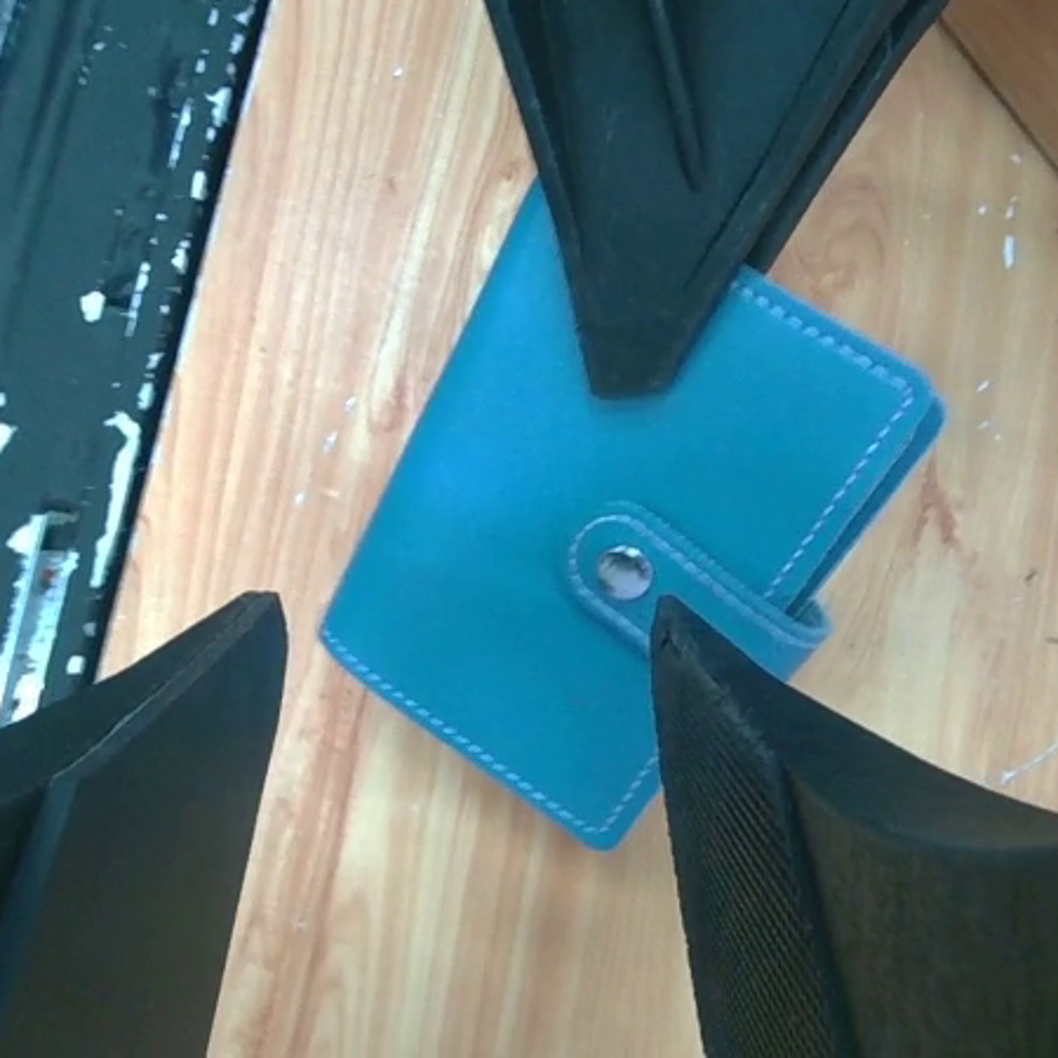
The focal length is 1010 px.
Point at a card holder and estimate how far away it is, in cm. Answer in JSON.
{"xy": [577, 506], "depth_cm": 17.7}
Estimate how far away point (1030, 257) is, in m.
0.273
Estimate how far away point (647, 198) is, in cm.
15.6
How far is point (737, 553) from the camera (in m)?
0.167
